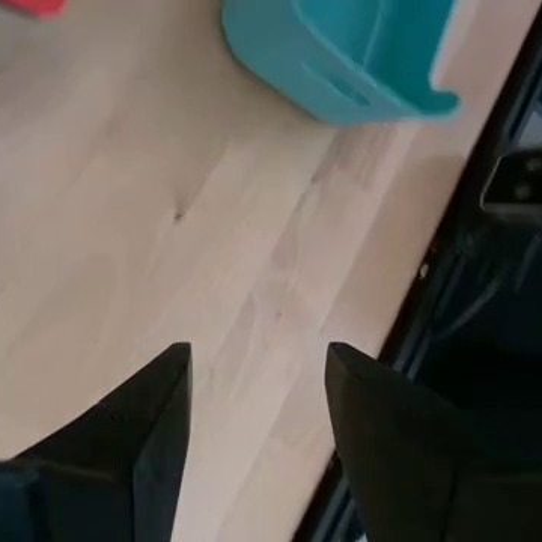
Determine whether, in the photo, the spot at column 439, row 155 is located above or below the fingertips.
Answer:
Above
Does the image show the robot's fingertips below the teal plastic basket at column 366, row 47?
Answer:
Yes
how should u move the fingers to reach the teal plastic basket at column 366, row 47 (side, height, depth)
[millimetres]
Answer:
Right: 68 mm, up: 81 mm, forward: 176 mm
